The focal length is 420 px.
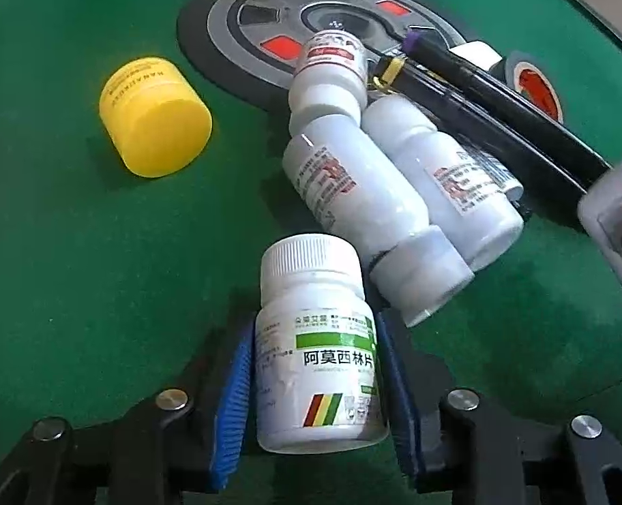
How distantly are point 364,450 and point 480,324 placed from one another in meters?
0.07

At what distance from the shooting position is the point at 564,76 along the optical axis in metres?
0.29

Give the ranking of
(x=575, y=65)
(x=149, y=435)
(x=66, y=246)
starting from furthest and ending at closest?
(x=575, y=65) > (x=66, y=246) > (x=149, y=435)

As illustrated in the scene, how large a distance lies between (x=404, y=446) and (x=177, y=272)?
0.10m

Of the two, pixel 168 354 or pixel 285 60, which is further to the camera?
pixel 285 60

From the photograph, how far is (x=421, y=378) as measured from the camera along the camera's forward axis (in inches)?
3.51

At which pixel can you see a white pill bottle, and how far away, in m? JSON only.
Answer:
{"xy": [316, 358], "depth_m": 0.098}

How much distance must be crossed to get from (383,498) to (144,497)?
0.09 m

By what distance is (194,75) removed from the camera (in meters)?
0.21

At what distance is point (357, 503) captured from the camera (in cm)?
11.3

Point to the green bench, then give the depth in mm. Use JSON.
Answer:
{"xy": [64, 187], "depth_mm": 158}

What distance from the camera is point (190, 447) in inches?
2.85

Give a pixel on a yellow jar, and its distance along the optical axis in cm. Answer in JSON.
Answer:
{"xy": [156, 116], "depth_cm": 14.5}

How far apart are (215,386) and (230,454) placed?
0.01 meters

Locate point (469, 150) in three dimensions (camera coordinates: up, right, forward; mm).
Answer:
(44, 71, 175)

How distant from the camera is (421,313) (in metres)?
0.13

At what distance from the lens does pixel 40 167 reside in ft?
0.53

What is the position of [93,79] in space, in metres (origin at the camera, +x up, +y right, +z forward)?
(0.095, -0.123, 0.200)

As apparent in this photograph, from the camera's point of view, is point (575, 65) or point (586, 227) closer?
point (586, 227)

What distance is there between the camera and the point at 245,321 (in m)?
0.11
